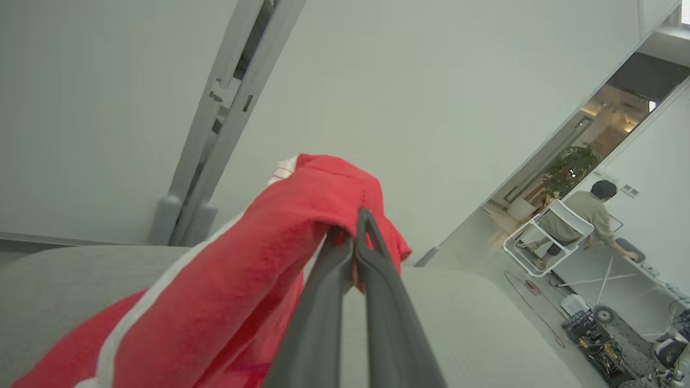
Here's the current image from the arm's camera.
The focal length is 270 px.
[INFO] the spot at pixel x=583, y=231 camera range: 238 cm
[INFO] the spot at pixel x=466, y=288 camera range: 66 cm
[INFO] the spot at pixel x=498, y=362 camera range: 48 cm
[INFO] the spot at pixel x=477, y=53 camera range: 60 cm
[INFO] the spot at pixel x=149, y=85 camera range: 42 cm
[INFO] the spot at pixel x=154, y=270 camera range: 28 cm
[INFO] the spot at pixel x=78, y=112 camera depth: 40 cm
